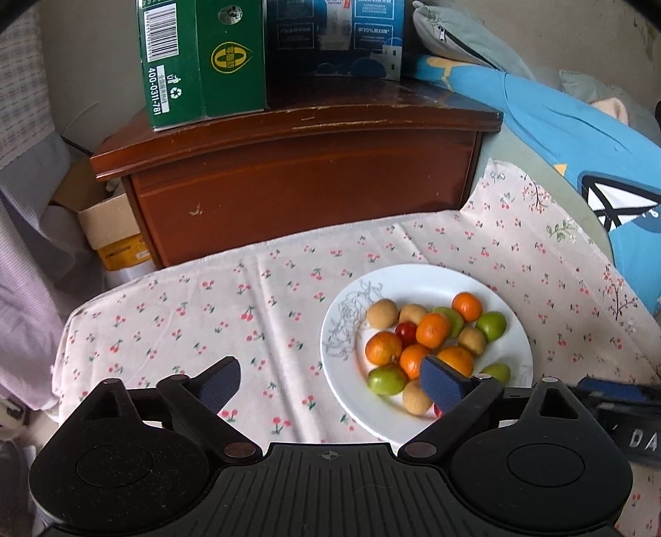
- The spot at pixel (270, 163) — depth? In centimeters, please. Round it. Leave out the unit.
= 31
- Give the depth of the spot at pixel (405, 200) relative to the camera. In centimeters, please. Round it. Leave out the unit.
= 41
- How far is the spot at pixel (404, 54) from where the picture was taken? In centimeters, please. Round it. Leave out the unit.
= 48
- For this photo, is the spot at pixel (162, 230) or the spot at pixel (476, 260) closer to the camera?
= spot at pixel (162, 230)
